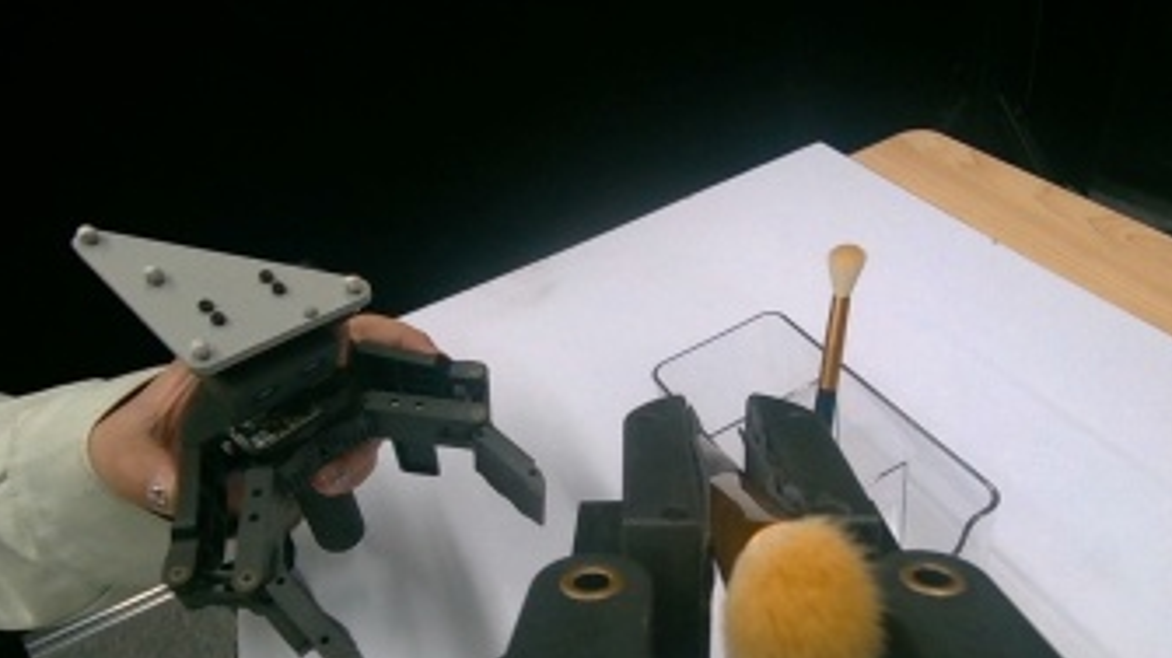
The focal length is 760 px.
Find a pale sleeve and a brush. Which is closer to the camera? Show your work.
Pale sleeve: pixel (33, 547), depth ≈ 34.4 cm
Brush: pixel (848, 257), depth ≈ 27.0 cm
Comparison: 27.0 < 34.4
Closer: brush
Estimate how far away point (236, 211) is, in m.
0.83
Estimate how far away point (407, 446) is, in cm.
31.0
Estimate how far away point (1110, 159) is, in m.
1.57
